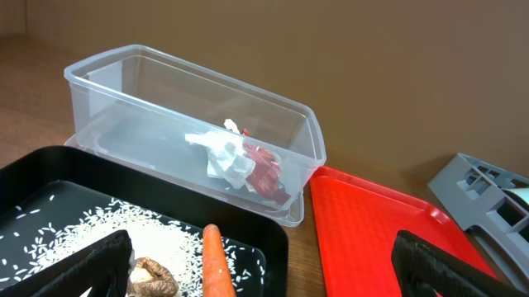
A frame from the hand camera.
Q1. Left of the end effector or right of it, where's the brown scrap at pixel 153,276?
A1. Pretty sure it's left.

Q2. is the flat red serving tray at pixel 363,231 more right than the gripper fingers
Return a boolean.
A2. true

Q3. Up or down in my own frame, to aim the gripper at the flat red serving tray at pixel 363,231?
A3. Move the gripper down.

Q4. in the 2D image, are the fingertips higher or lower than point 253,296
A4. The fingertips are higher in the 2D image.

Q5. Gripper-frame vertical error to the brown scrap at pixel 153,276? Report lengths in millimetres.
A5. It's 110 millimetres down in the gripper's frame.

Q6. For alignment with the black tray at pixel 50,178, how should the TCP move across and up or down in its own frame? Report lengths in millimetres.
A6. The gripper should go 227 millimetres left and 79 millimetres down.

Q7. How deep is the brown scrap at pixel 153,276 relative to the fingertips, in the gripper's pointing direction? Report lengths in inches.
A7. 3 inches from the fingertips.

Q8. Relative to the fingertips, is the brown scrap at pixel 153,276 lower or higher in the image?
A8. The brown scrap at pixel 153,276 is lower in the image.

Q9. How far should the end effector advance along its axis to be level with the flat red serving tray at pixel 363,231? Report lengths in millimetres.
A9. 238 millimetres in the pointing direction.

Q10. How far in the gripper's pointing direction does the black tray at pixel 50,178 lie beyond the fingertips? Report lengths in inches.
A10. Estimated 7 inches.

